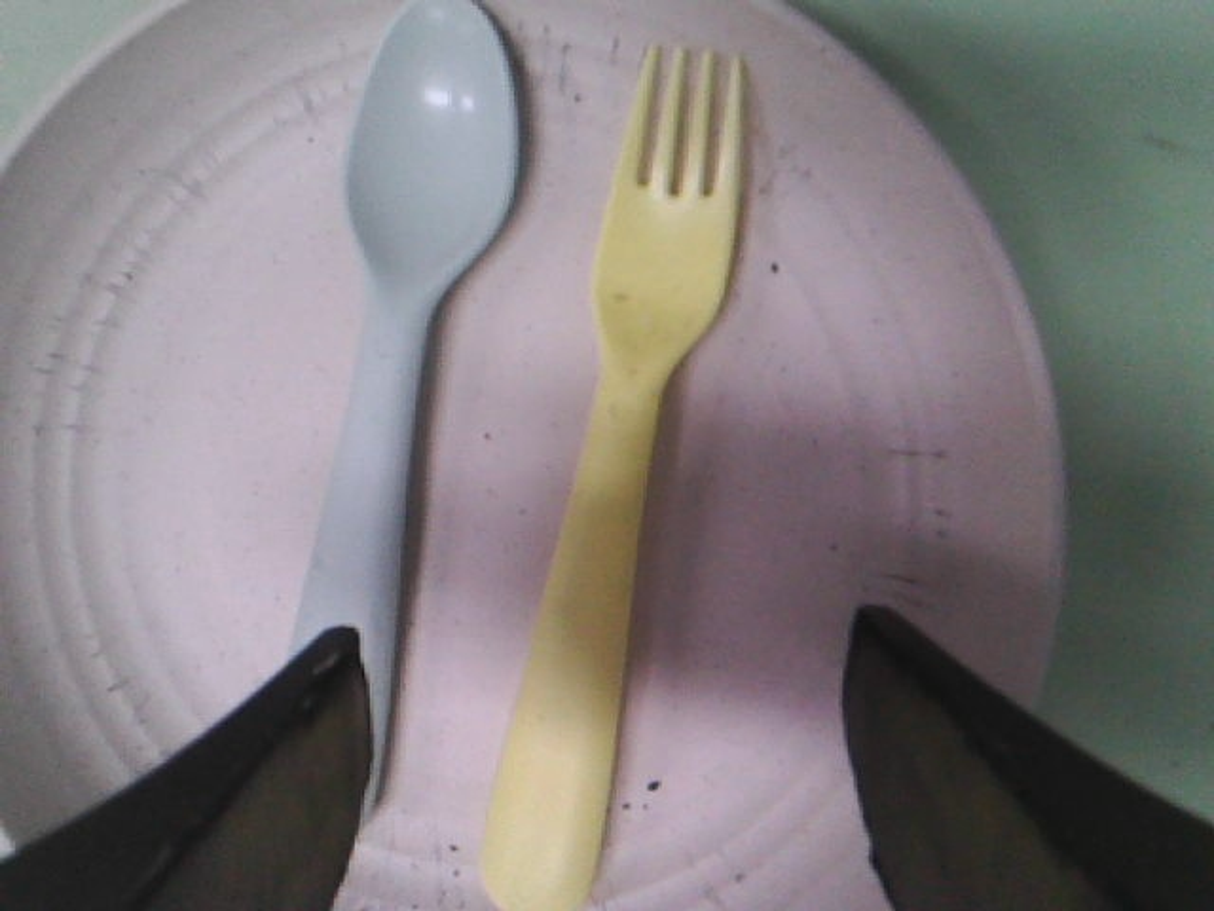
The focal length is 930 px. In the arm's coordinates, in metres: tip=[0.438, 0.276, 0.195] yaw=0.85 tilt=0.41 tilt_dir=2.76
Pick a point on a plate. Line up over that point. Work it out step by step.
Plate: at (858, 446)
Spot straight below the gripper: (668, 607)
Gap right in the image ≈ 0.036 m
Gap up in the image ≈ 0.030 m
Image right, in the arm's axes = (cos(yaw), sin(yaw)) = (cos(0.85), sin(0.85)) = (0.660, 0.751)
Image up, in the arm's axes = (-sin(yaw), cos(yaw)) = (-0.751, 0.660)
Move = gap right * image right + gap up * image up = 0.036 * (0.660, 0.751) + 0.030 * (-0.751, 0.660) = (0.001, 0.047) m
Goal = tip + move = (0.438, 0.276) + (0.001, 0.047) = (0.439, 0.323) m
Distance to move = sqrt(0.001^2 + 0.047^2) = 0.047 m
Already lined up (within 0.02 m)? 0.047 >= 0.02, so no
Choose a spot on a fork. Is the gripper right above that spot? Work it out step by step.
Fork: at (664, 260)
Spot straight below the gripper: (668, 607)
Gap right in the image ≈ 0.001 m
Gap up in the image ≈ 0.064 m
Image right, in the arm's axes = (cos(yaw), sin(yaw)) = (cos(0.85), sin(0.85)) = (0.660, 0.751)
Image up, in the arm's axes = (-sin(yaw), cos(yaw)) = (-0.751, 0.660)
Move = gap right * image right + gap up * image up = 0.001 * (0.660, 0.751) + 0.064 * (-0.751, 0.660) = (-0.047, 0.043) m
Goal = tip + move = (0.438, 0.276) + (-0.047, 0.043) = (0.391, 0.319) m
Distance to move = sqrt((-0.047)^2 + 0.043^2) = 0.064 m
Lined up (within 0.02 m)? 0.064 >= 0.02, so no
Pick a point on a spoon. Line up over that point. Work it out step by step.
Spoon: at (431, 169)
Spot straight below the gripper: (668, 607)
Gap right in the image ≈ -0.041 m
Gap up in the image ≈ 0.082 m
Image right, in the arm's axes = (cos(yaw), sin(yaw)) = (cos(0.85), sin(0.85)) = (0.660, 0.751)
Image up, in the arm's axes = (-sin(yaw), cos(yaw)) = (-0.751, 0.660)
Move = gap right * image right + gap up * image up = -0.041 * (0.660, 0.751) + 0.082 * (-0.751, 0.660) = (-0.089, 0.023) m
Goal = tip + move = (0.438, 0.276) + (-0.089, 0.023) = (0.349, 0.299) m
Distance to move = sqrt((-0.089)^2 + 0.023^2) = 0.092 m
Already lined up (within 0.02 m)? 0.092 >= 0.02, so no
